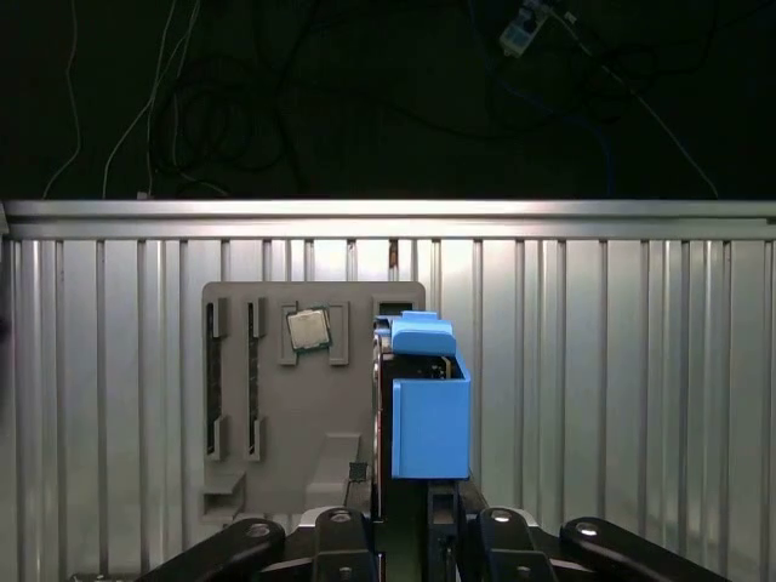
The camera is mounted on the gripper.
[request] What distance separates the grey fixture plate from the camera?
[reply] Approximately 447 mm
[request] Depth-wise, the ribbed metal tabletop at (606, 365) or the disk: which comes first?
[reply] The disk
[request] The CPU chip — how wide is it in reality?
[reply] Approximately 35 mm
[request] If I'm looking through this camera, how far away is the CPU chip?
[reply] Approximately 431 mm
